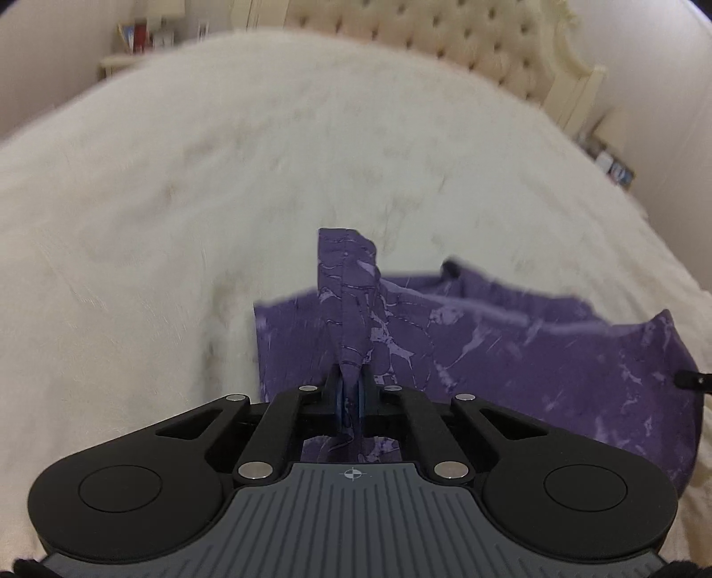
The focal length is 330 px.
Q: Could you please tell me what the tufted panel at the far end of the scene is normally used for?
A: It is a headboard, normally used to support and cushion someone sitting up in bed.
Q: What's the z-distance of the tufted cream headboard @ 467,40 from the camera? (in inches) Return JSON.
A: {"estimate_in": 39.5}
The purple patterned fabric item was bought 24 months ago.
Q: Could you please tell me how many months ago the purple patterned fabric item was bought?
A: The purple patterned fabric item was bought 24 months ago.
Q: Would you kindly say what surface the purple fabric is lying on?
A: A bed with a cream cover
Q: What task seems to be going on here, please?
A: Handling or folding a purple garment
